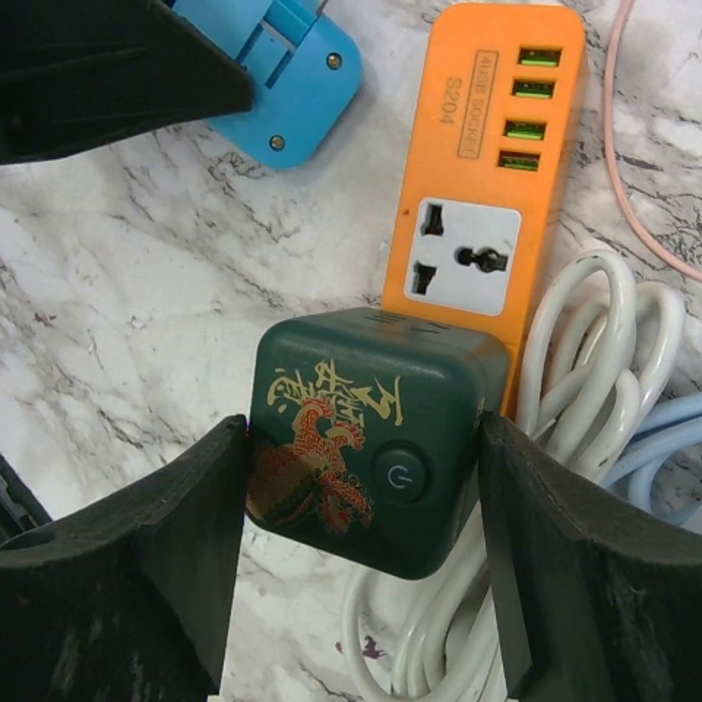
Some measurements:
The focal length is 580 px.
1. Comparing the orange socket block seen at <500, 98> with the blue plug adapter, which one lies closer to the fingertips of the gripper?
The orange socket block.
2. With the orange socket block seen at <500, 98> as the goal, is the required motion of the dark green plug to the left or to the right in the image?
Right.
3. If the blue plug adapter were pushed to the dark green plug, would it move closer to the viewer or farther from the viewer?
Closer.
4. Looking at the picture, is the blue plug adapter down or up from the dark green plug? Just say which.
Up.
